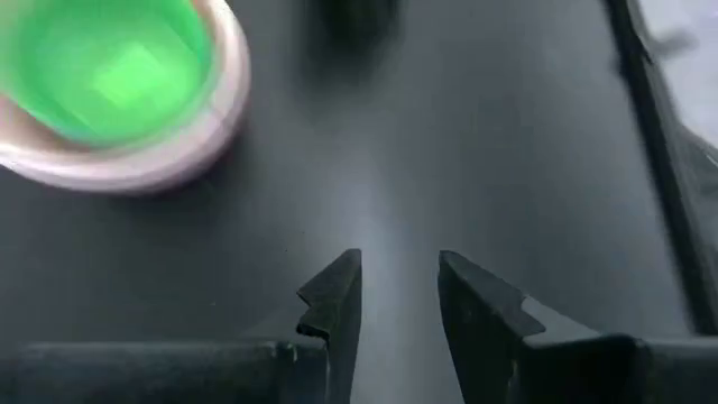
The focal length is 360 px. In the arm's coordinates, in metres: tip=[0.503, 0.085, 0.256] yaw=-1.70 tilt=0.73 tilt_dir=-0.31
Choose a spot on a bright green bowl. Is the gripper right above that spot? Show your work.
Bright green bowl: pixel (107, 62)
Going straight down, the gripper lands at: (326, 315)
Offset right in the image ≈ -0.190 m
Offset up in the image ≈ 0.183 m
Image right, in the arm's axes = (cos(yaw), sin(yaw)) = (cos(-1.70), sin(-1.70)) = (-0.129, -0.992)
Image up, in the arm's axes = (-sin(yaw), cos(yaw)) = (0.992, -0.129)
Move = offset right × image right + offset up × image up = -0.190 × (-0.129, -0.992) + 0.183 × (0.992, -0.129) = (0.206, 0.165) m
New position = tip + move = (0.503, 0.085) + (0.206, 0.165) = (0.709, 0.250) m
Length of the move = √(0.206² + 0.165²) = 0.264 m
Lined up (within 0.02 m)? 0.264 ≥ 0.02, so no
